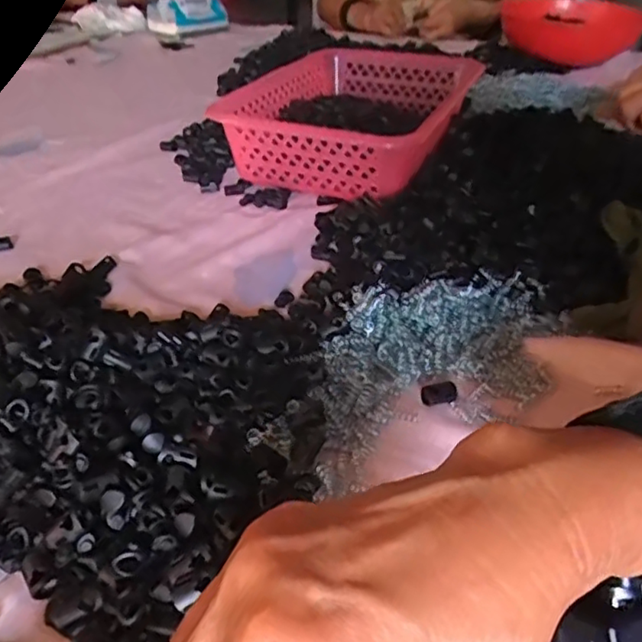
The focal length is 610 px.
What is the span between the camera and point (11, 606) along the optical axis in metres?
0.27

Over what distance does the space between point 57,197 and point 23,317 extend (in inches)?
10.76

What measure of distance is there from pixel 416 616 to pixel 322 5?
1457 mm

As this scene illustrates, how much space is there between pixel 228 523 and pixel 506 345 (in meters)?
0.22

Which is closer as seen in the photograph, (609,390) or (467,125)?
(609,390)

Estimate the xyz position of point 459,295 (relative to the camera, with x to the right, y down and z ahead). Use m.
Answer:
(0.095, -0.018, 0.418)

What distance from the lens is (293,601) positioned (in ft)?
0.48

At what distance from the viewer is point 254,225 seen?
55.2 centimetres

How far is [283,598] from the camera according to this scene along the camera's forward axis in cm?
14.7

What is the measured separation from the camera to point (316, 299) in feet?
1.46

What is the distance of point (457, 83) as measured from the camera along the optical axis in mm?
700

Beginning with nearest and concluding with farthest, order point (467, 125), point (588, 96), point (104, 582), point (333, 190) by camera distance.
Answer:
point (104, 582)
point (333, 190)
point (467, 125)
point (588, 96)

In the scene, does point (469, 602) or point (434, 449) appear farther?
point (434, 449)

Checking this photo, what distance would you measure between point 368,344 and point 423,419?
6.3cm

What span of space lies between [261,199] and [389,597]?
1.561ft

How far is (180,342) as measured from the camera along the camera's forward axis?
375 millimetres

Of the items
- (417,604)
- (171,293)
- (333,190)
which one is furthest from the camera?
(333,190)

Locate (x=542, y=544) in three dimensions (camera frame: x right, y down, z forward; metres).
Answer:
(0.061, 0.061, 0.167)

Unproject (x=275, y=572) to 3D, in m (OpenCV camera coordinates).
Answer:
(-0.012, 0.064, 0.155)

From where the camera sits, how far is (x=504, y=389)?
376 millimetres

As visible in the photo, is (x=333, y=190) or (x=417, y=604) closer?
(x=417, y=604)

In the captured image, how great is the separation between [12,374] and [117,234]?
0.23 meters

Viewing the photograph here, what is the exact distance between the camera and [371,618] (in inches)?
5.83
